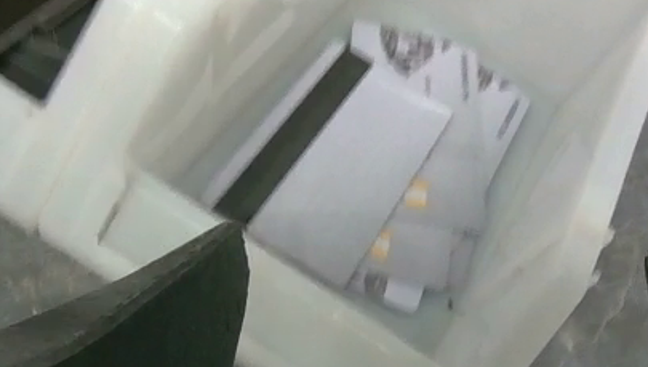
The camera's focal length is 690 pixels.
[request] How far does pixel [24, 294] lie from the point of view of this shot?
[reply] around 0.208 m
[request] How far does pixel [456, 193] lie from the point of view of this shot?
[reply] around 0.248 m
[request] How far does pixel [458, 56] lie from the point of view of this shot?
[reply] around 0.278 m
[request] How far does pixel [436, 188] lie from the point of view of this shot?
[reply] around 0.246 m
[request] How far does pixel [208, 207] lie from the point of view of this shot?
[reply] around 0.224 m
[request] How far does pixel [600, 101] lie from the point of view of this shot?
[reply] around 0.209 m
